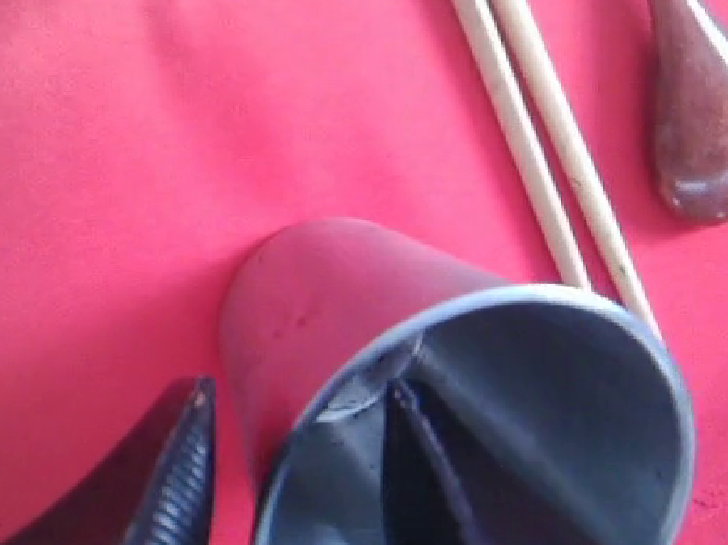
* **EE-frame delta to the spoon at (x=720, y=124):** 11 cm to the right, 3 cm up and 10 cm forward.
* **jaw tip to the red cloth at (x=75, y=94) distance:** 9 cm.
